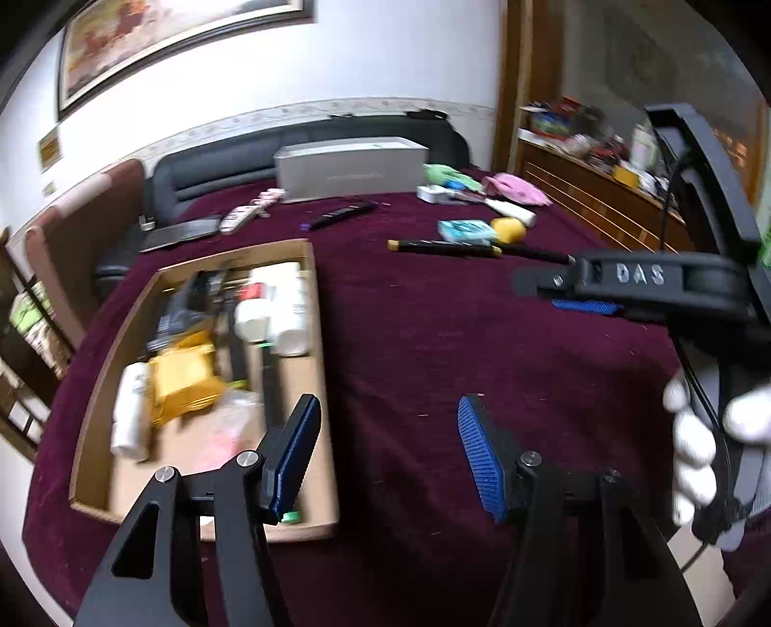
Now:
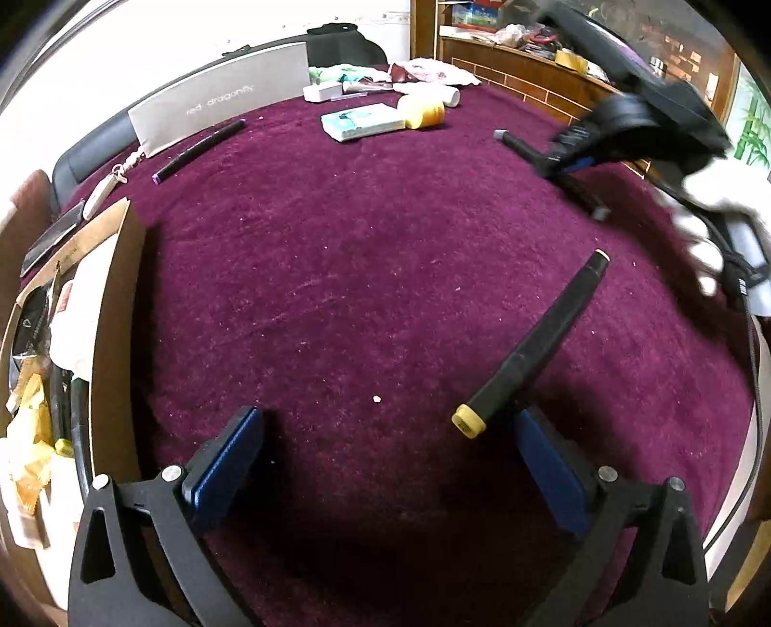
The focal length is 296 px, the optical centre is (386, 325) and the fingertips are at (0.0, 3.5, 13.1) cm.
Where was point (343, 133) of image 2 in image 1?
[456, 240]
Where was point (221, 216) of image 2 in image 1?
[375, 278]
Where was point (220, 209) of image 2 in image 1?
[373, 272]
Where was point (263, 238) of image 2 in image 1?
[411, 303]
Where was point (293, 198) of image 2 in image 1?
[427, 281]
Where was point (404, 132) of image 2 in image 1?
[496, 245]
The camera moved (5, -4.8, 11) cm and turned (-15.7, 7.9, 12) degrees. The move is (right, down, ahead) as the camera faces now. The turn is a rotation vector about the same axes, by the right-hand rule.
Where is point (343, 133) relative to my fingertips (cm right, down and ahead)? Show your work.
Same point in image 1: (456, 240)
Lens distortion: too large to triangulate
Depth by eye: about 22.7 cm
Right of the camera: about -3.9 cm
Down from the camera: about -17.6 cm
From the fingertips = (right, down, depth) - fingertips = (-3.9, -17.6, 22.7) - (0.0, 3.5, 13.1) = (-3.9, -21.1, 9.6) cm
Would the fingertips close on that exact spot? no
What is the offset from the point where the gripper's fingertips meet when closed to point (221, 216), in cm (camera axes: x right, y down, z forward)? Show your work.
Same point in image 1: (375, 278)
Lens distortion: too large to triangulate
Depth by eye: about 18.3 cm
Right of the camera: about -12.2 cm
Down from the camera: about -8.0 cm
From the fingertips = (right, down, depth) - fingertips = (-12.2, -8.0, 18.3) - (0.0, 3.5, 13.1) = (-12.2, -11.5, 5.2) cm
Would the fingertips close on that exact spot? no
